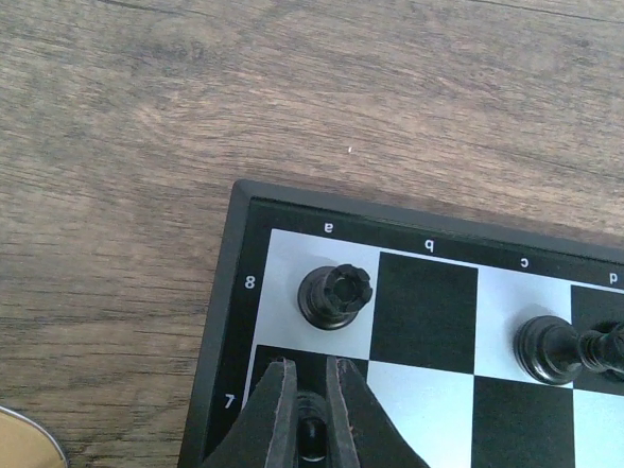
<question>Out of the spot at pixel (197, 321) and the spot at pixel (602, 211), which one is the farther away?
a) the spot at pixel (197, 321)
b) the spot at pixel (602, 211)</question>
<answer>b</answer>
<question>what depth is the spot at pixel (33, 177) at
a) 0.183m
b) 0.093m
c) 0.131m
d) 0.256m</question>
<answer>c</answer>
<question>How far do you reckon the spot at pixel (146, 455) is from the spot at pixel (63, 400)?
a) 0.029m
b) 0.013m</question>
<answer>a</answer>
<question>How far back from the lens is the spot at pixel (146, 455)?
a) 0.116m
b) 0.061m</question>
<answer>a</answer>
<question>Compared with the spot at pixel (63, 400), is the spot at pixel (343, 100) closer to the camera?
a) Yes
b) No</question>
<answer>b</answer>
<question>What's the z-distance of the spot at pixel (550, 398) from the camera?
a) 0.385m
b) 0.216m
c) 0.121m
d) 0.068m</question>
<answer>c</answer>
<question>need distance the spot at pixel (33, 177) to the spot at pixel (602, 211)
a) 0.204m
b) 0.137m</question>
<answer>a</answer>
